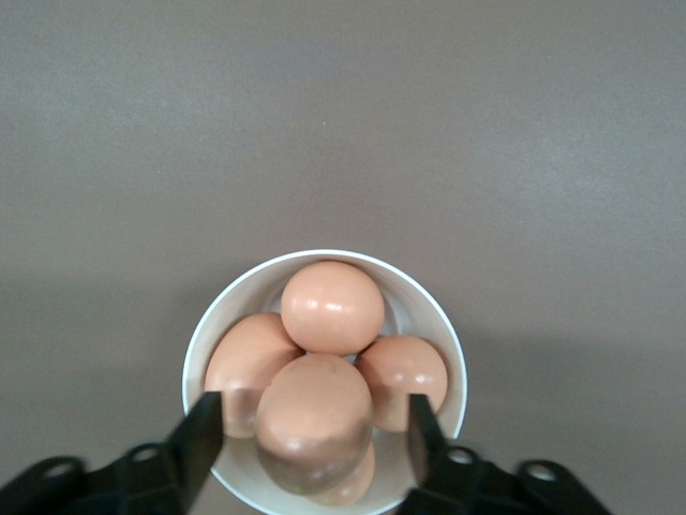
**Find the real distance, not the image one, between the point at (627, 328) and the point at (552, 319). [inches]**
Looks like 1.6 inches.

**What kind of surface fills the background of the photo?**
A plain, smooth grey surface

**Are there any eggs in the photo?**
Yes, there are several brown eggs.

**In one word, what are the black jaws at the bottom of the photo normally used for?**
Gripping

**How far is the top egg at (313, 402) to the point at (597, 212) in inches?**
Approximately 7.0 inches.

